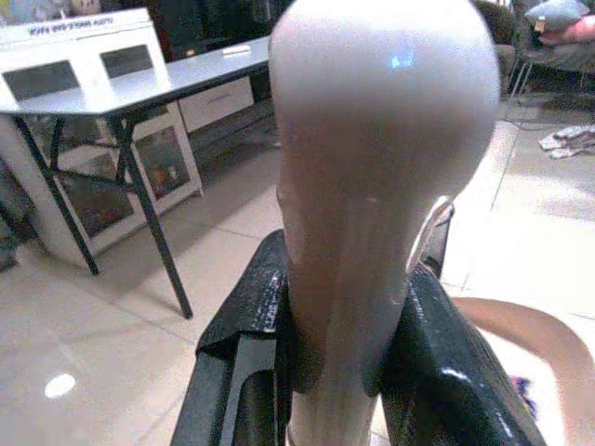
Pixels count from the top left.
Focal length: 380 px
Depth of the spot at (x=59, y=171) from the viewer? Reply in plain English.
Judging by eye, the spot at (x=59, y=171) is 113.6 cm from the camera.

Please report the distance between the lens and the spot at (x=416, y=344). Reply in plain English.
Along the camera's viewing axis, the spot at (x=416, y=344) is 6.2 cm out.

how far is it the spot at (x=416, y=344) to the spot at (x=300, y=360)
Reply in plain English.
distance from the spot at (x=416, y=344) to the spot at (x=300, y=360) is roughly 2.0 cm

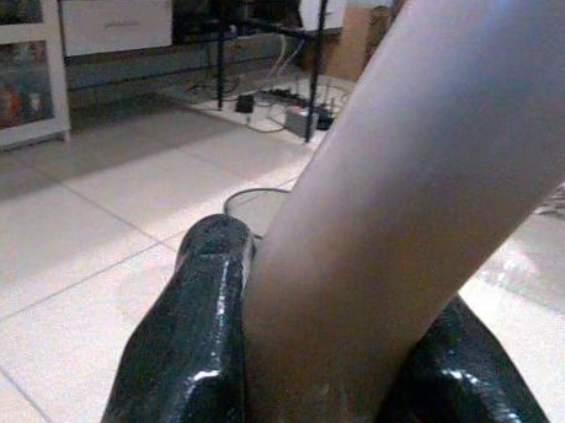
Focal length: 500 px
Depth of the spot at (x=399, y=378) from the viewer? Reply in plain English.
Judging by eye, the spot at (x=399, y=378) is 6.2 cm from the camera.

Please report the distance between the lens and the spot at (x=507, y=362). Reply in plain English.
Along the camera's viewing axis, the spot at (x=507, y=362) is 6.2 cm out.

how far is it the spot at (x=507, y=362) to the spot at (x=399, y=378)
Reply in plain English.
distance from the spot at (x=507, y=362) to the spot at (x=399, y=378) is roughly 1.3 cm

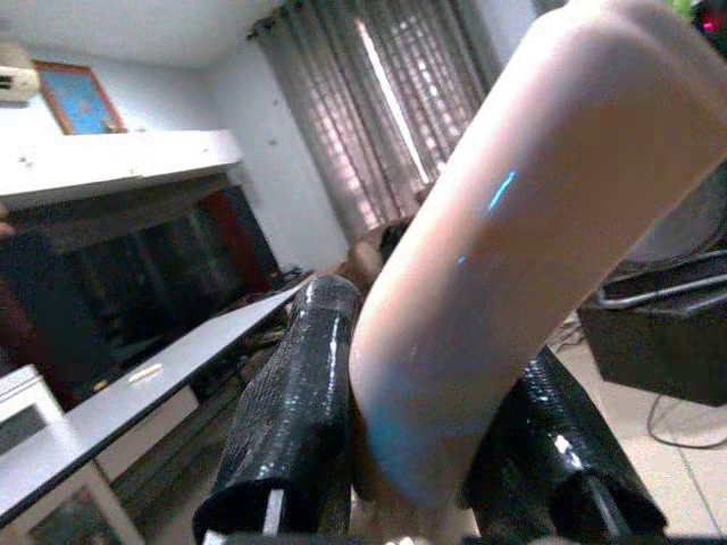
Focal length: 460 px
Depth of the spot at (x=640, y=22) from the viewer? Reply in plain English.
Judging by eye, the spot at (x=640, y=22) is 6.1 cm from the camera.

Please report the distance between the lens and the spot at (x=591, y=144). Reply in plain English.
Along the camera's viewing axis, the spot at (x=591, y=144) is 6.5 cm out.

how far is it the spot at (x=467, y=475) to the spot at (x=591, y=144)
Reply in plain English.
distance from the spot at (x=467, y=475) to the spot at (x=591, y=144) is roughly 5.1 cm

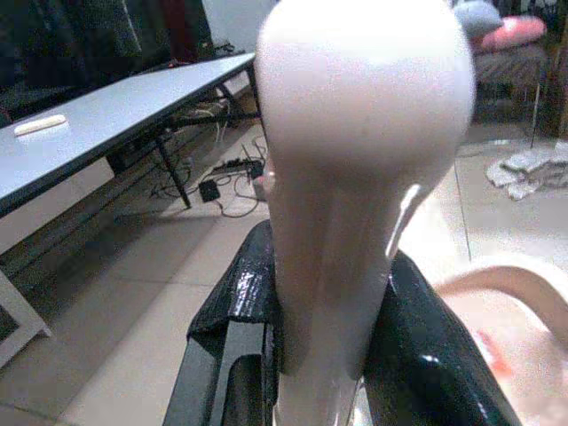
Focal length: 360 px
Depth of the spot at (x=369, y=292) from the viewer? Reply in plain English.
Judging by eye, the spot at (x=369, y=292) is 6.1 cm from the camera.

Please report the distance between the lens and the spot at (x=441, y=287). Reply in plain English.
Along the camera's viewing axis, the spot at (x=441, y=287) is 49.3 cm out.

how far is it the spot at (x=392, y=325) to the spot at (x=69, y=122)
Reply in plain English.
distance from the spot at (x=392, y=325) to the spot at (x=69, y=122) is roughly 100.9 cm

